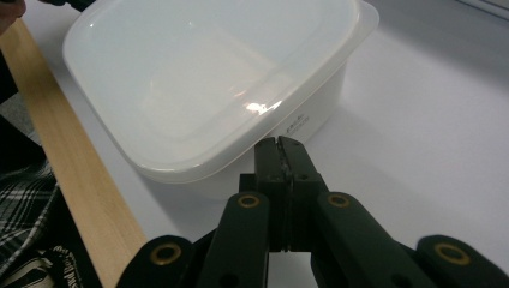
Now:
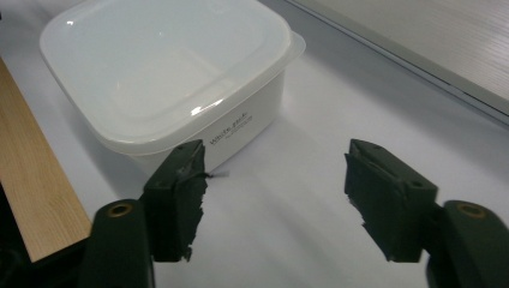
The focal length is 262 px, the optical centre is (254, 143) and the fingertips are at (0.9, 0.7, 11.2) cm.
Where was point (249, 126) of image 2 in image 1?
[305, 127]
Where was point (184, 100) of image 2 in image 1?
[234, 102]
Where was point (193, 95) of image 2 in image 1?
[245, 95]
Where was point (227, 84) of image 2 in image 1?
[283, 80]
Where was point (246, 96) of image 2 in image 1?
[309, 93]
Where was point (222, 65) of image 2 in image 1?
[274, 55]
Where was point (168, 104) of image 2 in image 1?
[212, 113]
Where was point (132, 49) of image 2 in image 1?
[162, 48]
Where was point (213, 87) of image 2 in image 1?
[267, 84]
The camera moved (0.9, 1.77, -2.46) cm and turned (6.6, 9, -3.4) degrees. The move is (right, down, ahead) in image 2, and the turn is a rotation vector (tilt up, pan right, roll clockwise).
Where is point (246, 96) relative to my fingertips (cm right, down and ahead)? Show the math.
Match in image 1: (309, 93)
Lens distortion: small
Corrected for the turn = (309, 93) rotated by (-6.6, -9, 3.4) degrees = (268, 127)
Disparity in y = 127 - 96 = 31 px
Pixels from centre = 127 - 143 = -16 px
Depth = (focal length · move down - pixels from centre · move ahead) / disparity = (262 · 1.77 - (-16) · (-2.46)) / 31 = (463.74 - 39.36) / 31 = 424.38 / 31 = 13.7 cm
Right of the camera = (x - centre x) · depth / focal length = (246 - 254) · 13.7 / 262 = -0.4 cm
Down from the camera = (y - centre y) · depth / focal length = (96 - 143) · 13.7 / 262 = -2.5 cm
Offset = (right, down, depth) - fingertips = (-0.4, -2.5, 13.7) - (0.9, 0.7, 11.2) = (-1.3, -3.2, 2.5) cm
Is that point where the fingertips would close? no
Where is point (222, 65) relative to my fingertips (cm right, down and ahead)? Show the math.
Match in image 1: (274, 55)
Lens distortion: small
Corrected for the turn = (274, 55) rotated by (-6.6, -9, 3.4) degrees = (237, 88)
Disparity in y = 88 - 65 = 23 px
Pixels from centre = 88 - 143 = -55 px
Depth = (focal length · move down - pixels from centre · move ahead) / disparity = (262 · 1.77 - (-55) · (-2.46)) / 23 = (463.74 - 135.3) / 23 = 328.44 / 23 = 14.3 cm
Right of the camera = (x - centre x) · depth / focal length = (222 - 254) · 14.3 / 262 = -1.7 cm
Down from the camera = (y - centre y) · depth / focal length = (65 - 143) · 14.3 / 262 = -4.3 cm
Offset = (right, down, depth) - fingertips = (-1.7, -4.3, 14.3) - (0.9, 0.7, 11.2) = (-2.6, -5.0, 3.1) cm
Is that point where the fingertips would close? no
